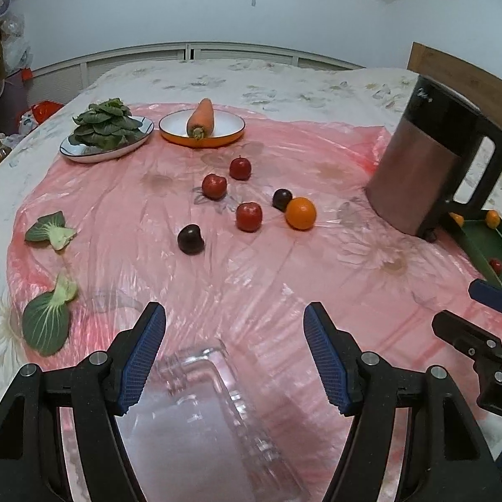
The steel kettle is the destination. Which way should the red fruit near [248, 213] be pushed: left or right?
Right
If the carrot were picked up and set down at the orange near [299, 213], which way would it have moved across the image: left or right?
Right
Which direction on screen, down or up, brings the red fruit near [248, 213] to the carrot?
Up
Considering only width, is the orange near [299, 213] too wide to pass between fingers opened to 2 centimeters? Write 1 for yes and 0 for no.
1
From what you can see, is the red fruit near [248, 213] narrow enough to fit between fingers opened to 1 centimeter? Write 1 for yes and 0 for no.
0
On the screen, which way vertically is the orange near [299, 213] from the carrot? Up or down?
Down
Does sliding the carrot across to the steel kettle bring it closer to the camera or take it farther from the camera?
Closer
